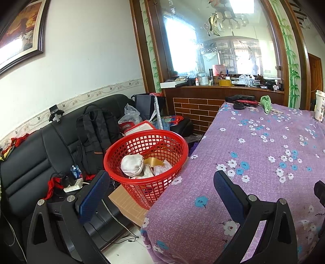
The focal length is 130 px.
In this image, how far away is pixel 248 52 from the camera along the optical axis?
2.332 ft

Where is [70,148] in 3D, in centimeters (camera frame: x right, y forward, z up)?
(-72.6, 79.8, -10.9)

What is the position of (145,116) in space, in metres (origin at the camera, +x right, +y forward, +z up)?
(-0.161, 1.192, 0.184)

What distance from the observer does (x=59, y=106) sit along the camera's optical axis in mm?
879

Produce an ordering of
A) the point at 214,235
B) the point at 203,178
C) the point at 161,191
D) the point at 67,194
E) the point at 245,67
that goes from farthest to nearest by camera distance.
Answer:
the point at 245,67
the point at 67,194
the point at 161,191
the point at 203,178
the point at 214,235

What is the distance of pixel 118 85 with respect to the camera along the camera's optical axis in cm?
140.1

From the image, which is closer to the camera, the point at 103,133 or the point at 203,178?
the point at 203,178

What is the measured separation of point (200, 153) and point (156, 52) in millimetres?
1253

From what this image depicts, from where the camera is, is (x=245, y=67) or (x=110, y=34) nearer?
(x=245, y=67)

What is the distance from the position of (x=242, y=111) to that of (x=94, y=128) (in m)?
0.901

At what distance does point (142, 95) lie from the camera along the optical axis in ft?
3.827

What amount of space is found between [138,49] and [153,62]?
0.262 m

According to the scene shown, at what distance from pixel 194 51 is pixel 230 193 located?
1.378 metres

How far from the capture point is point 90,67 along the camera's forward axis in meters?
1.065

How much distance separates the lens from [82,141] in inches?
30.47

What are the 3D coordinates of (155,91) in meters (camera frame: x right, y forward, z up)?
(-0.077, 1.550, 0.565)

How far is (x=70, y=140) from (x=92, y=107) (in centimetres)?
34.1

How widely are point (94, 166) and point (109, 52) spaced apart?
1.311 meters

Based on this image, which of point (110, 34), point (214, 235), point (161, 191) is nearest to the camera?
point (214, 235)

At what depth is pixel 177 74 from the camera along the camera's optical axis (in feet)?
4.334

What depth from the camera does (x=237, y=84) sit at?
2.643 ft

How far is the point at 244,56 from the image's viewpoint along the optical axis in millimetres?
750

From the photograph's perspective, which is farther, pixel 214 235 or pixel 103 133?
pixel 103 133
